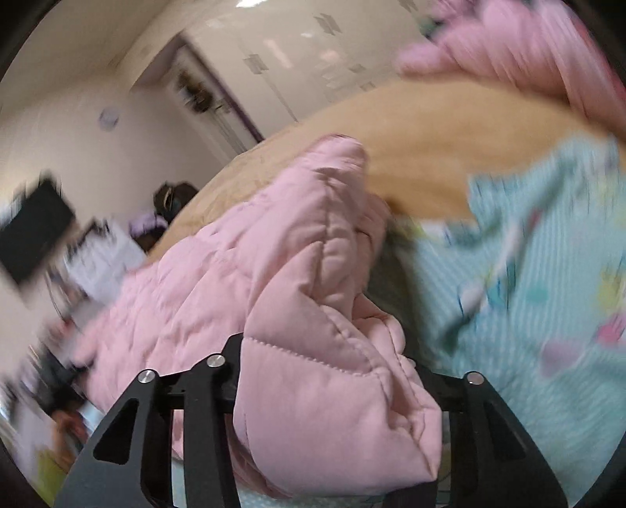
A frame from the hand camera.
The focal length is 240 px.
Operator: Of the point at (193,148) and the point at (326,101), is the latter farther from the camera? Format: JSON
Robot: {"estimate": false}
Operator: how far away is the point at (508,196) from the camera in this shot
Report lengths in metres. Format: JSON
Robot: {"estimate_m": 0.16}
Operator: Where along the depth axis is the point at (435,142), counting from the camera in metres? Format: JSON
Robot: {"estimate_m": 0.32}
Operator: Determine whether the point at (203,68) or the point at (220,108) is closer to the camera. Format: JSON
Robot: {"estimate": "point at (203,68)"}
Operator: In three-dimensional space, how far apart are the point at (508,196) and the point at (326,101) in metres? Format: JSON
Robot: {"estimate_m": 2.28}
Operator: Camera-to-point at (216,91) range in metres? Format: JSON
Robot: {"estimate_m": 2.02}
Operator: So how far is the point at (435,142) from the point at (203,68) in metres? Format: JSON
Robot: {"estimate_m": 2.75}
